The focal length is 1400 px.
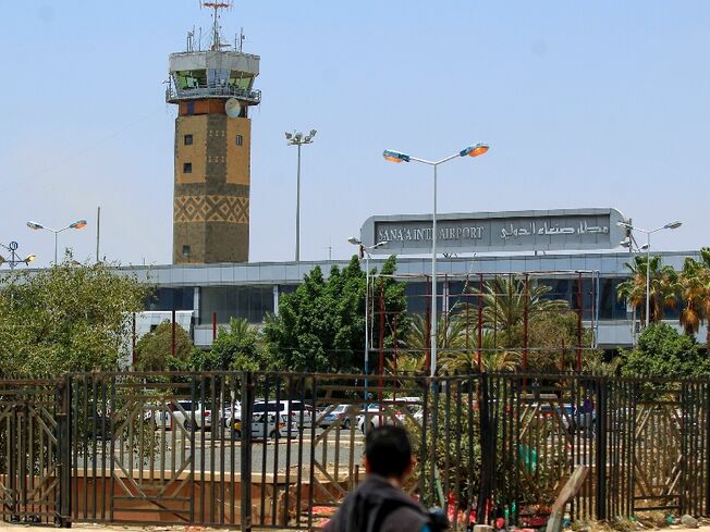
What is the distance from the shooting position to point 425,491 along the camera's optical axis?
16827 mm

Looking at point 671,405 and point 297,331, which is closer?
point 671,405

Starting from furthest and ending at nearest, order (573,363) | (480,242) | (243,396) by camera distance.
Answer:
(480,242) → (573,363) → (243,396)

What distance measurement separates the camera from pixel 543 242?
68769 millimetres

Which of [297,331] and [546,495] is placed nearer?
[546,495]

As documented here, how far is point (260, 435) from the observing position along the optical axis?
1708 centimetres

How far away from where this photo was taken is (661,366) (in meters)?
57.0

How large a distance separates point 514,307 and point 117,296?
107 feet

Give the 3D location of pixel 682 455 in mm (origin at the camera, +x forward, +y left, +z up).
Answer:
(18801, -4369, -2530)

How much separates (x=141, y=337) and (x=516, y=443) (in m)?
63.4

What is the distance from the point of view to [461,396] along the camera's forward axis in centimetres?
1683

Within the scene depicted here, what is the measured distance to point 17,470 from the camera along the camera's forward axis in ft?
58.6

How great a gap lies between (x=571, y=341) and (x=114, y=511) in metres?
48.2

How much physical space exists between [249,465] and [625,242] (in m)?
52.3

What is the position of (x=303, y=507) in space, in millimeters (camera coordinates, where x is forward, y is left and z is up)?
(17133, 632, -2954)

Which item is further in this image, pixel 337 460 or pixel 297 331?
pixel 297 331

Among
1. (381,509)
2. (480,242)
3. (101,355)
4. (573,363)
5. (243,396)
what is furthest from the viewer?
(480,242)

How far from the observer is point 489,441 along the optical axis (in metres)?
16.6

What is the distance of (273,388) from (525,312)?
24429mm

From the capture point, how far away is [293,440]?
18.0 meters

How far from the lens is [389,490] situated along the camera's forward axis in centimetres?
653

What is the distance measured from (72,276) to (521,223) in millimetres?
42481

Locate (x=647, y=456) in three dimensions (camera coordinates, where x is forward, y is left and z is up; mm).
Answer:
(18402, -3822, -2492)
